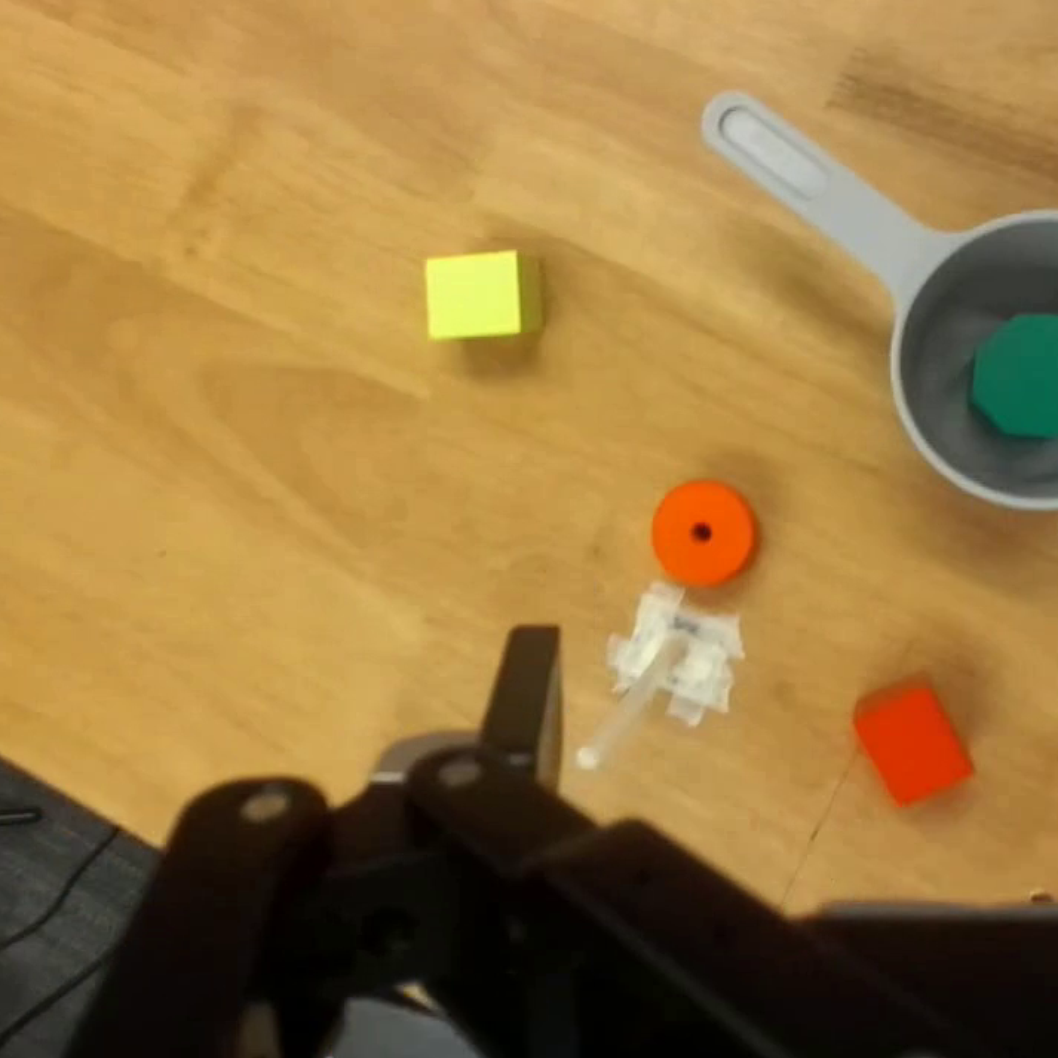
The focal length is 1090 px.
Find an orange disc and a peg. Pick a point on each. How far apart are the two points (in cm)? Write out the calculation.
Orange disc: pixel (710, 554), depth ≈ 37.5 cm
Peg: pixel (634, 704), depth ≈ 34.3 cm
Difference in the image plane ≈ 5.3 cm
Depth difference = 37.5 − 34.3 = 3.2 cm
Straight-line distance = √(difference in the image plane² + depth difference²) = √(5.3² + 3.2²) = 6.2 cm
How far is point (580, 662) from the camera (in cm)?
40.8
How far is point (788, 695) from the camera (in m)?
0.39
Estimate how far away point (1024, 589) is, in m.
0.37
